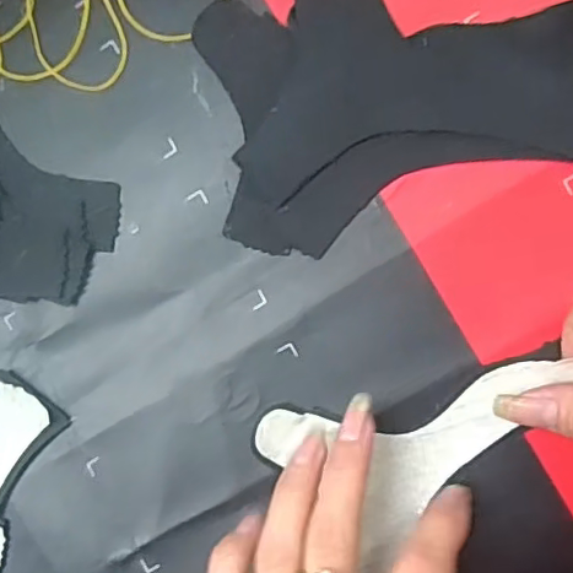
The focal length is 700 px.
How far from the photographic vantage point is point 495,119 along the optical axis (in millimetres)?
273

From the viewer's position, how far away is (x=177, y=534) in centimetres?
28.3

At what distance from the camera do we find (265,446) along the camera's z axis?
0.271 m

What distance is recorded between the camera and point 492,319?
272 millimetres

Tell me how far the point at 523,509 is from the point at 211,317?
0.471 feet

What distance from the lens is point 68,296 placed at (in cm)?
28.6

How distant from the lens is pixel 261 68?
0.927 ft

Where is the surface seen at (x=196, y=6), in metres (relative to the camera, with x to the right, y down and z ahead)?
(-0.036, -0.108, 0.286)

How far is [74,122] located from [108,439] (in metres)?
0.131

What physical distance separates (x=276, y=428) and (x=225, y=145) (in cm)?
11.4

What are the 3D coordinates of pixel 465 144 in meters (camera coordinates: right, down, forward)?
(0.067, -0.053, 0.274)

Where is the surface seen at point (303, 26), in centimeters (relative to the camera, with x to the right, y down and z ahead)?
(0.6, -9.8, 28.0)

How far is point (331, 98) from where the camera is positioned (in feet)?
0.912

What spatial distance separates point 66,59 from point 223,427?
0.163 meters

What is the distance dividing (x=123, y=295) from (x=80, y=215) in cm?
3.7

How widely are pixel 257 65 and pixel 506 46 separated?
9.3cm

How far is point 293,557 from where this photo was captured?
0.741ft

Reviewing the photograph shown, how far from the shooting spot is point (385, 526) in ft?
0.880
